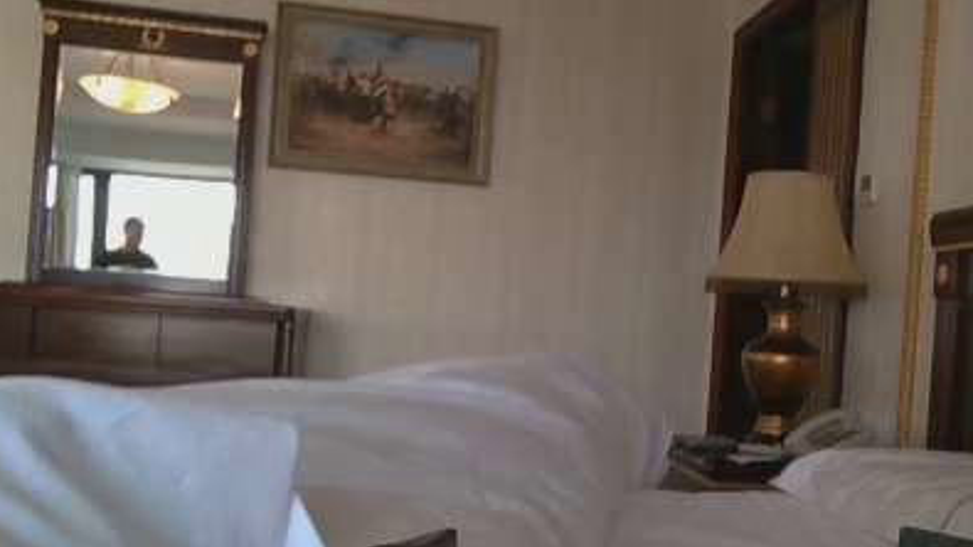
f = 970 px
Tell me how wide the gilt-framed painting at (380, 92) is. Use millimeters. About 761 mm.
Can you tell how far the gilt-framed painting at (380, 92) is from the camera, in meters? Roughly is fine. About 3.54 m.
